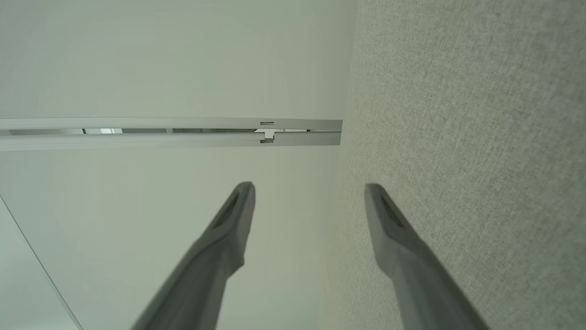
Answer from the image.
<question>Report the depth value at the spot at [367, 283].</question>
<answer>about 11.9 in</answer>
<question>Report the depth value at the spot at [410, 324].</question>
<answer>about 2.7 in</answer>
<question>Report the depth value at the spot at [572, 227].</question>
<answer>about 4.0 in</answer>
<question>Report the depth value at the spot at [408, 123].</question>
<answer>about 8.5 in</answer>
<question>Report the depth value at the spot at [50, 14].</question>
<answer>about 23.5 in</answer>
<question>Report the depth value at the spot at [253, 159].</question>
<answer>about 31.4 in</answer>
